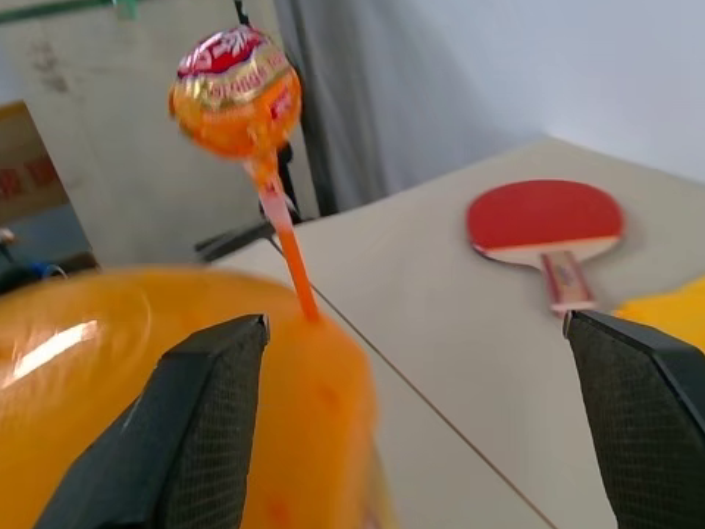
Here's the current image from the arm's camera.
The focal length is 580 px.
The point at column 55, row 84 vs the point at column 550, row 272: is the first one nearer the camera? Yes or no?
No.
What distance is the point at column 511, row 485 from the camera at, in m? No need to be exact. Tell me briefly.
The point at column 511, row 485 has a depth from the camera of 0.31 m.
From where the camera is, is the point at column 141, row 3 the more distant one compared to the point at column 611, row 412? Yes or no?
Yes.
